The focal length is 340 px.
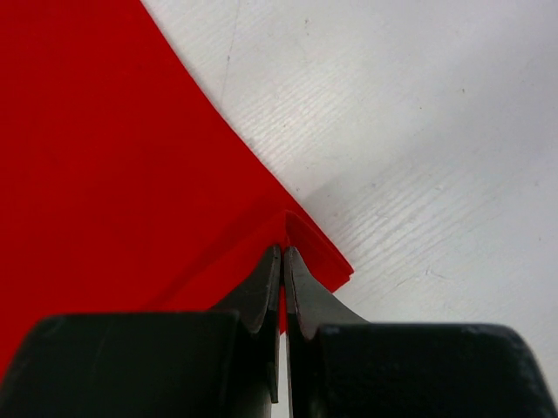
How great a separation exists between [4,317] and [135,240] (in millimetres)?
101

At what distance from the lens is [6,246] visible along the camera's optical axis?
0.692ft

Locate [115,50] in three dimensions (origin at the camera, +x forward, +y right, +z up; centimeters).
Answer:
(19.5, -9.8, 9.5)

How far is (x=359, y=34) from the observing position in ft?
0.631

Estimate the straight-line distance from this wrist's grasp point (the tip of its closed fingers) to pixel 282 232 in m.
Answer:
0.049

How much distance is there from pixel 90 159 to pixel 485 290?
0.253 m

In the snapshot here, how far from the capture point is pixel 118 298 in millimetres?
215

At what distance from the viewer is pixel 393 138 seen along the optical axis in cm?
19.9

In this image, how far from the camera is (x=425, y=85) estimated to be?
0.195 metres

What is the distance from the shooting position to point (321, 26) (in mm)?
192

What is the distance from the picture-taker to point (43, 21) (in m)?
0.193

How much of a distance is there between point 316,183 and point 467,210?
92 mm

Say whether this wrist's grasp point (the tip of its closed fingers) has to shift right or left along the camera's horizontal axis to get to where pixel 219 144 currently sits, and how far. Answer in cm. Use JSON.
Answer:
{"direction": "left", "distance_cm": 3.8}

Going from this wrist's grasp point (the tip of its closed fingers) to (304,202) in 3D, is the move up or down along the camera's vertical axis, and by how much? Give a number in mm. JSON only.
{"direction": "up", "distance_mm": 25}

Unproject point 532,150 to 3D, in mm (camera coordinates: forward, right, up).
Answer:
(198, 144, 38)

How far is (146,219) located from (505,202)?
0.215m

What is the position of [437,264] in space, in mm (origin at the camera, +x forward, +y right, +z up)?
(208, 92, -30)

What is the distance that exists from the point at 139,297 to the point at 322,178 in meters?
0.136

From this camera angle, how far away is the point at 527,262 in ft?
0.679

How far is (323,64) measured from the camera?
19.5cm

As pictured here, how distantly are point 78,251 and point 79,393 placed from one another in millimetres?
212

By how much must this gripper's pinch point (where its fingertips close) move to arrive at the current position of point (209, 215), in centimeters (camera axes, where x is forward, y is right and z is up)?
(5.7, -4.4, 1.7)
